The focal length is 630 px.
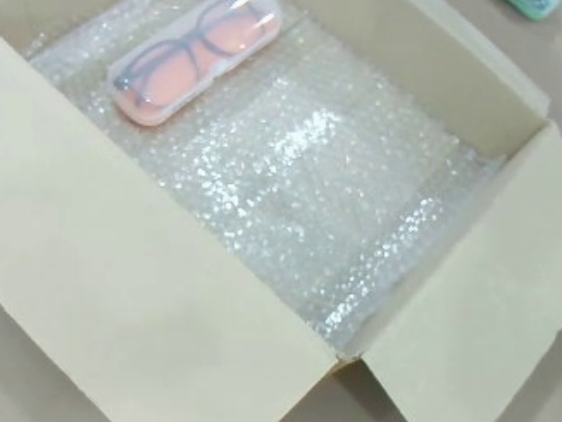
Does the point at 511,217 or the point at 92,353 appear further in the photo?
the point at 511,217

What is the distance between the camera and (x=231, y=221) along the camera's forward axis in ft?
1.540

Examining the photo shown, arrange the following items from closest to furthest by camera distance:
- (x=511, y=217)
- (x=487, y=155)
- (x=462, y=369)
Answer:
(x=462, y=369) < (x=511, y=217) < (x=487, y=155)

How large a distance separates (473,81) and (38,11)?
13.79 inches

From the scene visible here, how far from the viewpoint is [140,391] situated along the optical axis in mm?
363

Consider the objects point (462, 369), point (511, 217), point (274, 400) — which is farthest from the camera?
point (511, 217)

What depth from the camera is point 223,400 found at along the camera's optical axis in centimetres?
35.6

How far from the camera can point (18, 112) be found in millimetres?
390

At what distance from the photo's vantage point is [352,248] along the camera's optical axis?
477 mm

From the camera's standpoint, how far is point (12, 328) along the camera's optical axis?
42.0cm

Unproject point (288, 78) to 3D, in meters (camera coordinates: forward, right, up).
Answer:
(0.527, 0.007, 0.114)

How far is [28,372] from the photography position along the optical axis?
0.410 metres

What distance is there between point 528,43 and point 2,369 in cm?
58.7

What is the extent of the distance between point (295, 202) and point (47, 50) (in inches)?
9.36

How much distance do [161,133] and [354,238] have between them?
0.563 feet

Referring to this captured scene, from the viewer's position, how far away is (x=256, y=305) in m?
0.360

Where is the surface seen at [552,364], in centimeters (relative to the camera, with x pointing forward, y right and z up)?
(48.7, 23.3, -12.4)

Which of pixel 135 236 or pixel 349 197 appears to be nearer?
pixel 135 236

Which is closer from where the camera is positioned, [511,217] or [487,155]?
[511,217]

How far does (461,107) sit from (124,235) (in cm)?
30.2

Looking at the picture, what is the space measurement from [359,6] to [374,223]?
0.186 metres

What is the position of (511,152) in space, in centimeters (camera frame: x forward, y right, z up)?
(50.4, 19.3, 5.3)

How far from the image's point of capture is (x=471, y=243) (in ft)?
1.288
